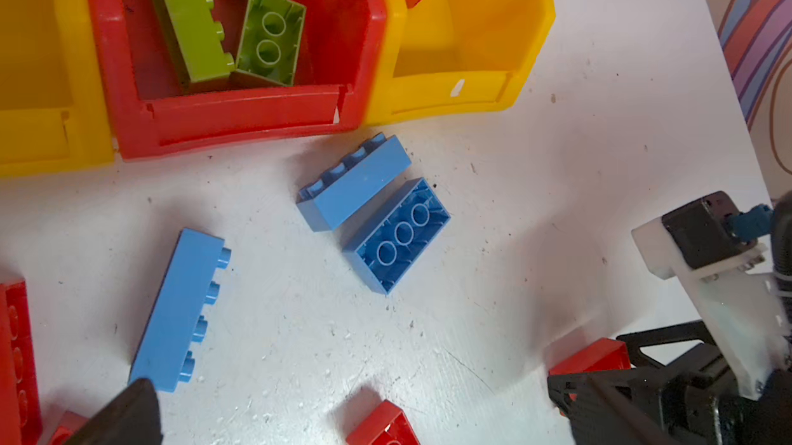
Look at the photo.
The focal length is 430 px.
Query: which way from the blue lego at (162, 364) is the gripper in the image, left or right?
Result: Right.
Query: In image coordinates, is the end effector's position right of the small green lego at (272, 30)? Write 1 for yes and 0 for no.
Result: 1
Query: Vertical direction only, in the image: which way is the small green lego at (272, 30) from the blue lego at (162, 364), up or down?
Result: Up.
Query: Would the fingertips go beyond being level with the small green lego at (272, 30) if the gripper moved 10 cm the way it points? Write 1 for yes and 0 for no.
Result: 0
